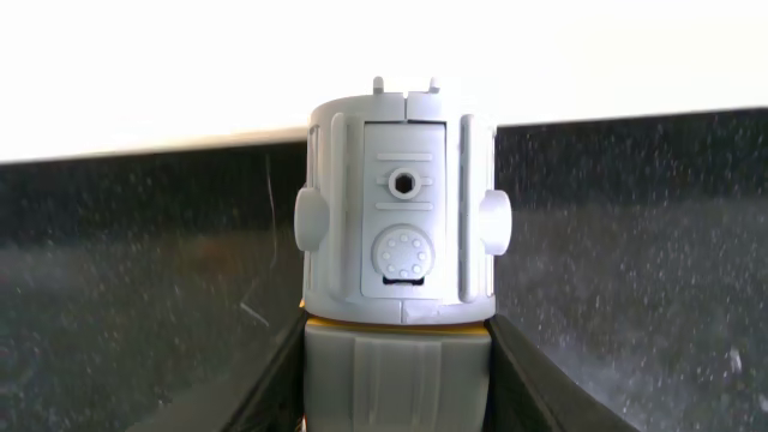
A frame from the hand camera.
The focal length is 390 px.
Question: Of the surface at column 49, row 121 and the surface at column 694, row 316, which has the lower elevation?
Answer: surface at column 694, row 316

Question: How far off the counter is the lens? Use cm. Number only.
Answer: 23.8

